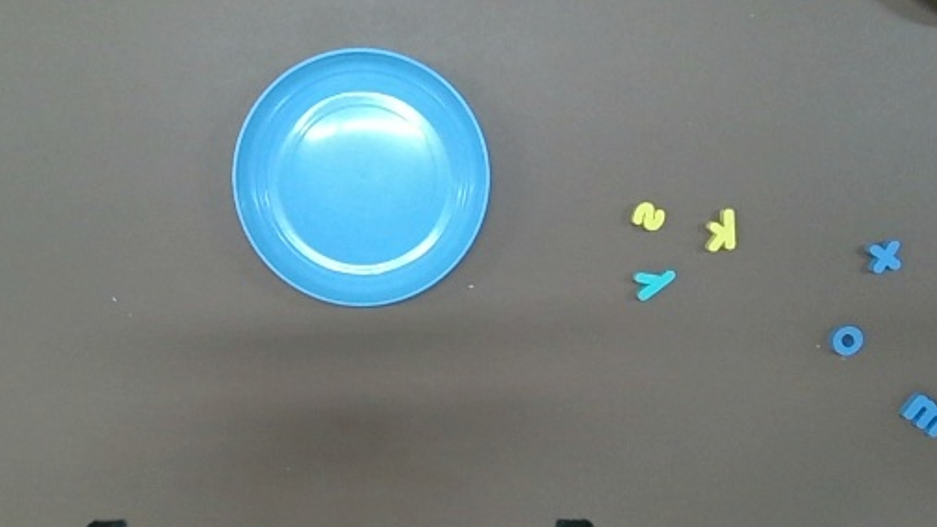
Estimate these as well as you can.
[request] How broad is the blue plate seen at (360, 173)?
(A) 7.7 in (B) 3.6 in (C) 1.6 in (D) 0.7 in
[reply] (A) 7.7 in
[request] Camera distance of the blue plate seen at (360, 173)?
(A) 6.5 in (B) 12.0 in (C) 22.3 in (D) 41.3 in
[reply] (C) 22.3 in
